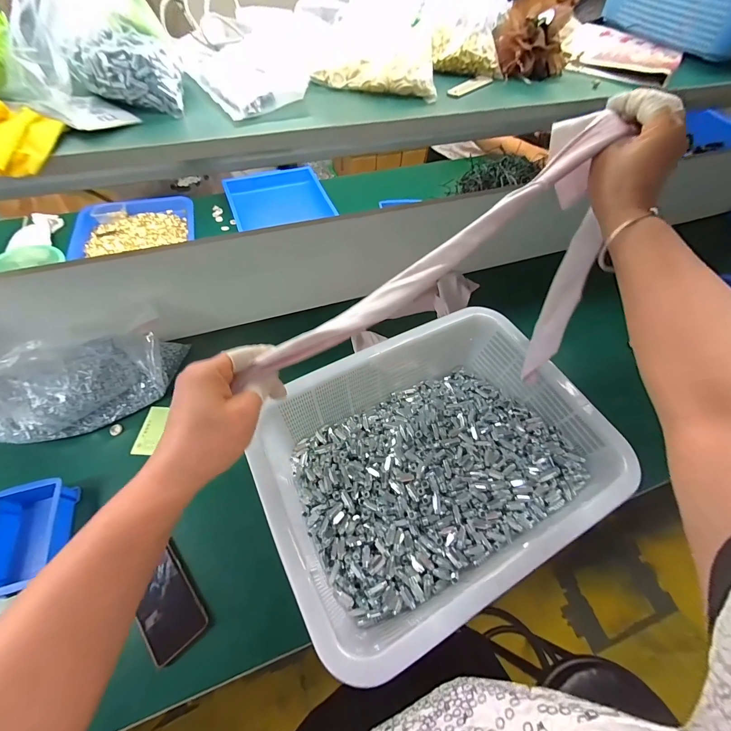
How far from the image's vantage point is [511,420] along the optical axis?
1.800 ft

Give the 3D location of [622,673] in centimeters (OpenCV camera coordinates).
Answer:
(49.1, 58.9, 61.1)

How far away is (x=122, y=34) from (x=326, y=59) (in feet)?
0.73

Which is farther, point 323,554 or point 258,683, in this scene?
point 258,683

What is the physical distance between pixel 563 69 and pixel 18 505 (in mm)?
1091

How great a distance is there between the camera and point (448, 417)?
56.5 cm

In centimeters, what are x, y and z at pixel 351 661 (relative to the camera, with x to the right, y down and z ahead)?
(-1.5, 30.3, 32.8)

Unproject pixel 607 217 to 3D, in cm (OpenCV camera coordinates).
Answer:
(24.2, -14.9, 32.0)

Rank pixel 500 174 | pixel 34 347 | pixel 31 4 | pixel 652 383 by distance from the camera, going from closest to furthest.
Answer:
pixel 652 383 < pixel 31 4 < pixel 34 347 < pixel 500 174

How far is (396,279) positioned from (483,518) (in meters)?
0.35

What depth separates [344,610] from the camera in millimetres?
408

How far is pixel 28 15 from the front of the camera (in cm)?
29.8

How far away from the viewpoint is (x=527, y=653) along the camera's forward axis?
39.19 inches

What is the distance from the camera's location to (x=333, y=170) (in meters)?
2.45

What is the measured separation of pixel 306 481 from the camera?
20.39 inches

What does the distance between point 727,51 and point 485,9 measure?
373 millimetres

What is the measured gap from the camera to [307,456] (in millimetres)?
544

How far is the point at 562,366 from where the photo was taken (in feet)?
1.71

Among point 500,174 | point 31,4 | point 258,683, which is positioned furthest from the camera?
point 258,683

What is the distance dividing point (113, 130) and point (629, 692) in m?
1.14

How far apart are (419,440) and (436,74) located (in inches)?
21.38

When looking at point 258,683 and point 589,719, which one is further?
point 258,683

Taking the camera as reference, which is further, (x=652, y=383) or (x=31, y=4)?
(x=31, y=4)
